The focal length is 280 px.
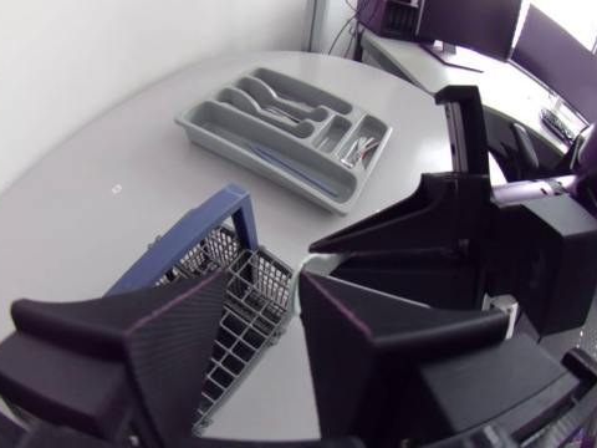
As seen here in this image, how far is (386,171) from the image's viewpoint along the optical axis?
531 mm

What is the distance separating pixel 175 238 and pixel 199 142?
0.388 metres

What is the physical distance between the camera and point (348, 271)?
14.2 centimetres

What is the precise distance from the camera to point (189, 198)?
0.437 m

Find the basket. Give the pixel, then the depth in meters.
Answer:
(244, 311), 0.237 meters

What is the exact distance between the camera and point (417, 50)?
1032 millimetres

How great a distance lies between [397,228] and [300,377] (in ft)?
0.873

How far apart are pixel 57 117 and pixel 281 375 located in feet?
2.282

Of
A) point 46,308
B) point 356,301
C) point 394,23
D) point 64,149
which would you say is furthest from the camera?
point 394,23

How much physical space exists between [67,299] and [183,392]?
1.290 feet

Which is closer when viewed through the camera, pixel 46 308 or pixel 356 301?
pixel 46 308

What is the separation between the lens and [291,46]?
3.678 feet

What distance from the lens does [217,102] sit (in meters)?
0.499

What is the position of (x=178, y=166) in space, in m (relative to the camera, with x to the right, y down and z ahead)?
(-0.218, -0.104, 0.473)

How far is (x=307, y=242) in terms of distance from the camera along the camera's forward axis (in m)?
0.420

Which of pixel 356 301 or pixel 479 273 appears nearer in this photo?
pixel 356 301

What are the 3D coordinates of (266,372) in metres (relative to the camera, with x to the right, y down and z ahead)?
(-0.034, 0.182, 0.310)

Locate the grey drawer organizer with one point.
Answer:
(287, 125)

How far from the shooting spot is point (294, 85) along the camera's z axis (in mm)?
600
